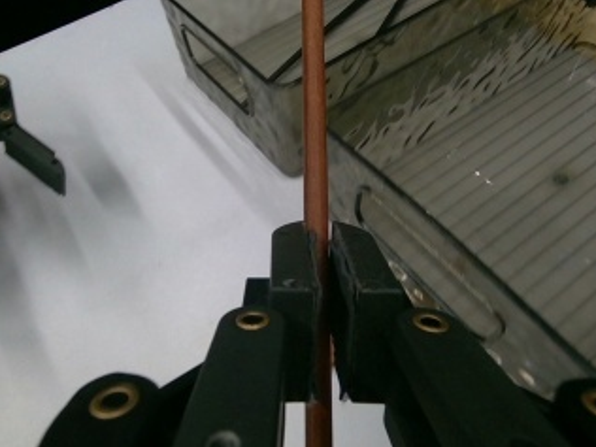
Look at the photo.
Q: Would you say point (385, 338) or point (195, 19) is farther from the camera?
A: Point (195, 19) is the more distant one.
Q: is point (8, 276) nearer to camera compared to point (476, 125)
Write 1 for yes and 0 for no.
A: 1
Q: How far back from the lens is point (408, 123)?
A: It's roughly 25.4 cm from the lens.
Q: Point (300, 412) vs point (417, 325): is the first one farther from the camera? Write 1 for yes and 0 for no.
A: 1
Q: Distance of point (476, 125) relative to point (417, 325)?
A: Somewhere around 25.5 cm.
Q: Determine the distance from point (300, 412) to point (408, 123).
A: My estimate is 17.5 cm.
